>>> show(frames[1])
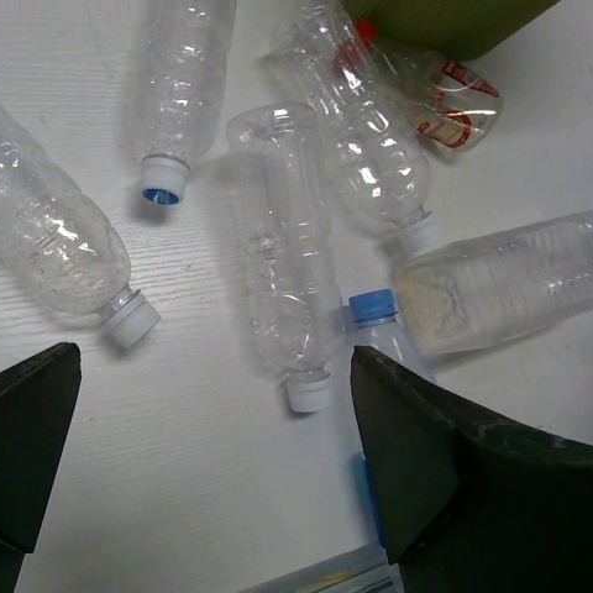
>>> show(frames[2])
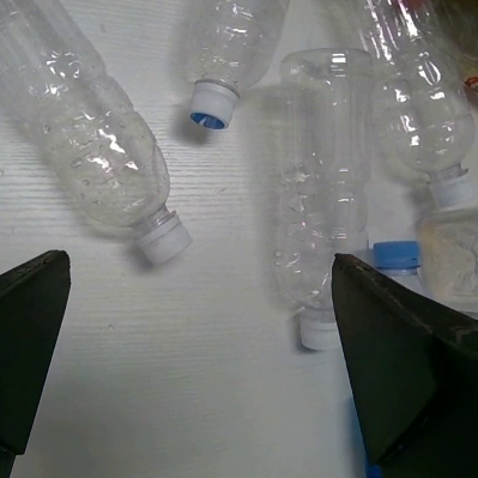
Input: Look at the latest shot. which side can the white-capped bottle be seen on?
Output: right
